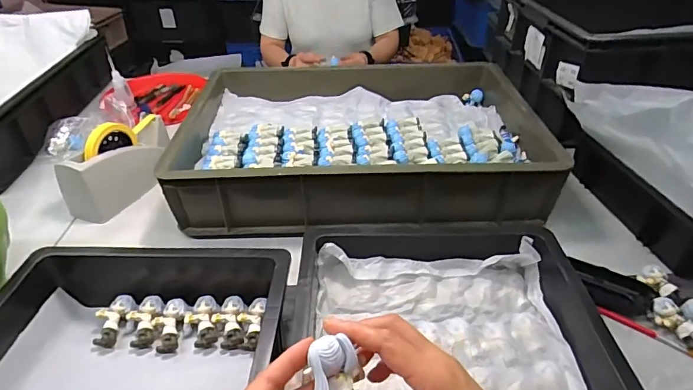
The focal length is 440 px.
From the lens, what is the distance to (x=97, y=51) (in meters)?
1.017

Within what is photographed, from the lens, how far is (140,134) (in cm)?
75.5

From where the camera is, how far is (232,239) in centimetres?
66.2

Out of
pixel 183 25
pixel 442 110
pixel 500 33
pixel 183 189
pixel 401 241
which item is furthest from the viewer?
pixel 183 25

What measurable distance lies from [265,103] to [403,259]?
46.3 cm

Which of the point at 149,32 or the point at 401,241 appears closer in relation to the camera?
the point at 401,241

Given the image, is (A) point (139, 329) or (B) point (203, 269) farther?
(B) point (203, 269)

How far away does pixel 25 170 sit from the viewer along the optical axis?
2.582ft

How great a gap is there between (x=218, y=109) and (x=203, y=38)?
1.432 m

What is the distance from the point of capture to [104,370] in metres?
0.471

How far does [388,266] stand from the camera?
542 millimetres

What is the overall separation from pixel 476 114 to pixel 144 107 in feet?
2.302

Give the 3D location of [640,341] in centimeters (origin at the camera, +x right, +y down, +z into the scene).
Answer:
(32.5, 16.2, 48.7)

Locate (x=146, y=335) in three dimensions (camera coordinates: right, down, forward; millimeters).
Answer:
(-226, 159, 499)

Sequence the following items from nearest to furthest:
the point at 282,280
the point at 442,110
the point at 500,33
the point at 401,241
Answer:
the point at 282,280 < the point at 401,241 < the point at 442,110 < the point at 500,33

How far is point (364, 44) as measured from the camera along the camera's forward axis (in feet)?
4.000

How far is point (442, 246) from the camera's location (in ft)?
1.795

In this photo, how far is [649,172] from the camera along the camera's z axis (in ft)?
1.829

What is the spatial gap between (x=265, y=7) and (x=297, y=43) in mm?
126

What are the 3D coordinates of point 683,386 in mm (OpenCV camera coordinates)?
(343, 195, 448)

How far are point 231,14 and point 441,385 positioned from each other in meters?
2.053

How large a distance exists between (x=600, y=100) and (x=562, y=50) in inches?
5.04

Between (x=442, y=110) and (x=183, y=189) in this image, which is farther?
(x=442, y=110)
